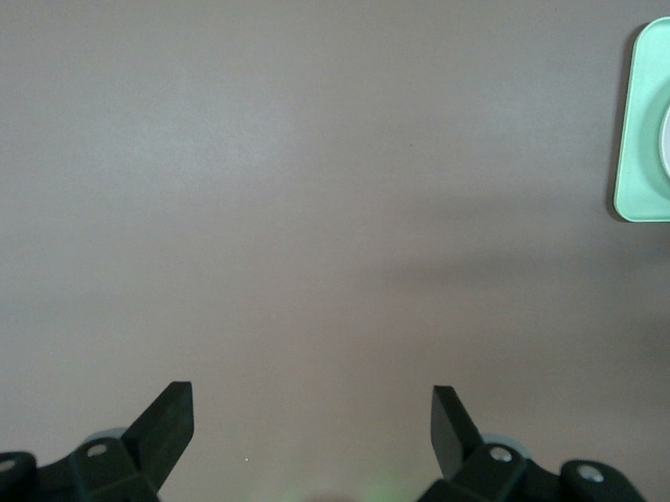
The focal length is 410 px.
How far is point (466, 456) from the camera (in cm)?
11.2
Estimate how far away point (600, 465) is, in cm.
9.7
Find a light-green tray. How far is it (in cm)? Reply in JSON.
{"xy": [643, 180], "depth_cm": 57.0}
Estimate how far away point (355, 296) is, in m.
0.61
